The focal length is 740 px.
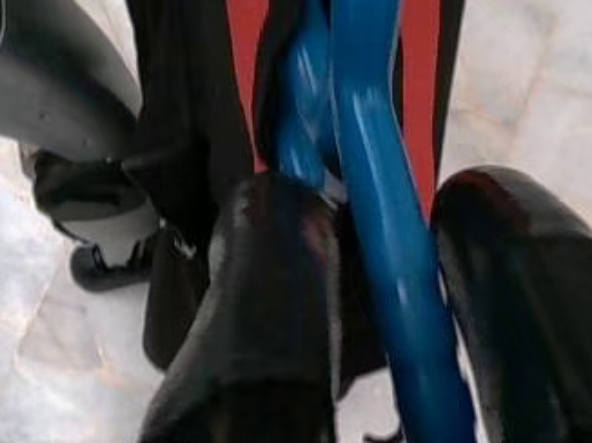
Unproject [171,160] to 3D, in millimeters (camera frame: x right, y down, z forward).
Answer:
(-35, -17, 213)

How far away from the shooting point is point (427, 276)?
8.8 centimetres

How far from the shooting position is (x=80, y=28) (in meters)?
0.41

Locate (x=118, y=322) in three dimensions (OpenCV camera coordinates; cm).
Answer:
(-20.2, 11.5, 84.0)

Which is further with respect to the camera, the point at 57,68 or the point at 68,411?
the point at 68,411

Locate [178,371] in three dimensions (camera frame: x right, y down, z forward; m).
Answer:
(-0.012, 0.015, 0.075)

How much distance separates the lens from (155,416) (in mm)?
76

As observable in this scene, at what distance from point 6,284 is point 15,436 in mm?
175

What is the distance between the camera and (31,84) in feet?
1.25

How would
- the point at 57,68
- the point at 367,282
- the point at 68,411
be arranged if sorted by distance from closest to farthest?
the point at 367,282 < the point at 57,68 < the point at 68,411

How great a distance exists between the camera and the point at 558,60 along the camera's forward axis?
0.95 metres

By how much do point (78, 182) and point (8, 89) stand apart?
111mm

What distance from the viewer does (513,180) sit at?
8.7 cm

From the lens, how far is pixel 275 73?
0.13 m

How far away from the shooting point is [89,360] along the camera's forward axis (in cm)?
82.9

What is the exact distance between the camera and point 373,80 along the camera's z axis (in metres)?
0.10

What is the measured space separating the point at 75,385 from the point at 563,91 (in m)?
0.69

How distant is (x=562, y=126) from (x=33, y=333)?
0.68 meters

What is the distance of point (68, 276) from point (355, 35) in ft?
2.67

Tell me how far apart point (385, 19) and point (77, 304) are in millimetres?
807

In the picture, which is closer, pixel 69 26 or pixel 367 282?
pixel 367 282

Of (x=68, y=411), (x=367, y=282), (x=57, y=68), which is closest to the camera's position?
(x=367, y=282)
